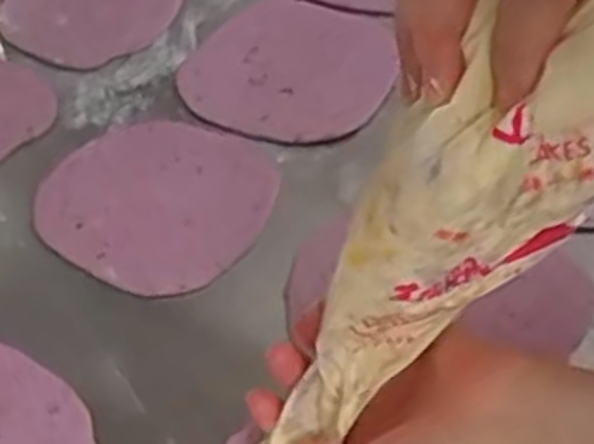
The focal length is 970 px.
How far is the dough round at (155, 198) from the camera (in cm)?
58.1
